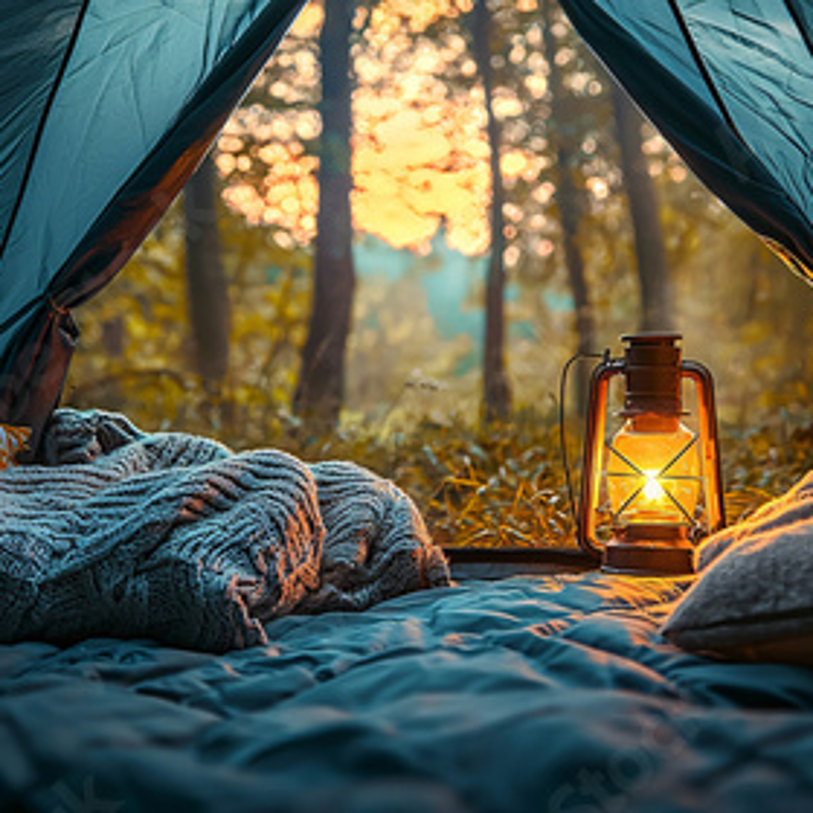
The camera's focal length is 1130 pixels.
### Please tell me the depth of the lantern base at (648, 550) as seen from the camera. Answer in meters.
approx. 1.26m

### Now find how far the lantern base at (648, 550) is from the lantern at (651, 463). Answer in meters.
approx. 0.11m

### Estimate the camera's range to the surface at (744, 164). Answer in meters.
approx. 1.32m

